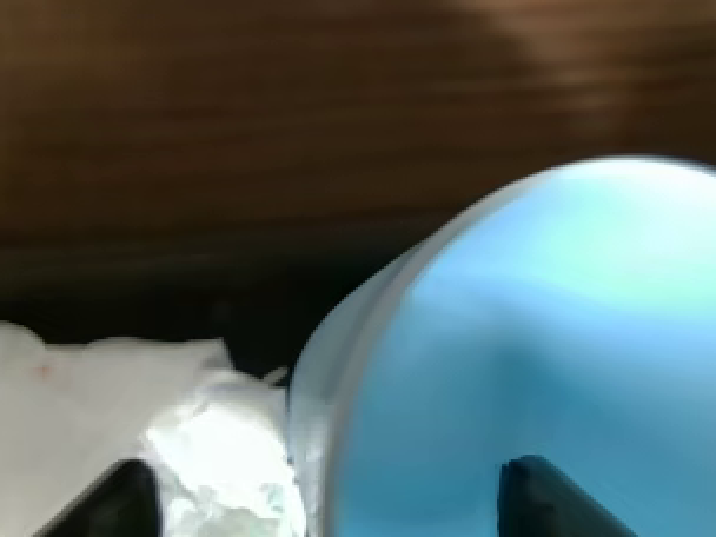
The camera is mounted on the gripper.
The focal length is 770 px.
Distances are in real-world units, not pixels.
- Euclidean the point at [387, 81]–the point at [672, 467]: 101 mm
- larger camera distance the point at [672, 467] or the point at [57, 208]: the point at [57, 208]
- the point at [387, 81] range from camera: 177 mm
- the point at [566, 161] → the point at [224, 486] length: 111 mm
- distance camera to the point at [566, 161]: 188 mm
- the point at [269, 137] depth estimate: 168 mm
